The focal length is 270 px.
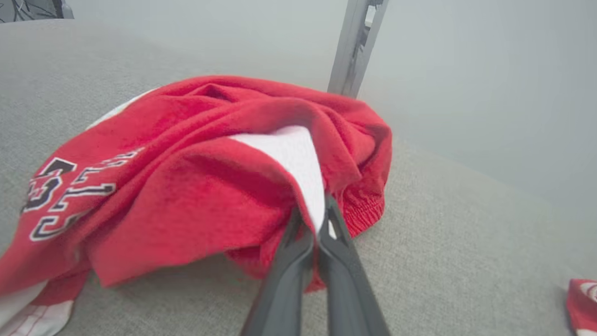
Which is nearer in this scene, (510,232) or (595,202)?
(510,232)

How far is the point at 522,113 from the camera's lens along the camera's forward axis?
49.9cm

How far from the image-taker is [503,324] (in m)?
0.173

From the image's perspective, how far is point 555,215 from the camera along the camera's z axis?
0.291 meters

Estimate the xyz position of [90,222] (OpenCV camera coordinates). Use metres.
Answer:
(-0.084, 0.022, 0.113)

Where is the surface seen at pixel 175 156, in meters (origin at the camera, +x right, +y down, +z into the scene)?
(-0.045, -0.004, 0.101)

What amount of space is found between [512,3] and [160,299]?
2.022 ft

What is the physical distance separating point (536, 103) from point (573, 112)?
63mm

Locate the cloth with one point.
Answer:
(312,180)

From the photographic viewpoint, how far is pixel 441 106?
0.564 meters

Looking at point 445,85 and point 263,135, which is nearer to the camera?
point 263,135

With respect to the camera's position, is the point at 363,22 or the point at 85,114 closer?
the point at 85,114

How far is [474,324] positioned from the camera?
0.170 m

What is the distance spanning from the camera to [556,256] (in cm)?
23.5

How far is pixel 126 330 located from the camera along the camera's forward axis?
0.137 metres

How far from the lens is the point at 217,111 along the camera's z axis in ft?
0.387

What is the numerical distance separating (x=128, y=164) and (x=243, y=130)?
4.9 centimetres

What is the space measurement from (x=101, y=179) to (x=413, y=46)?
574mm
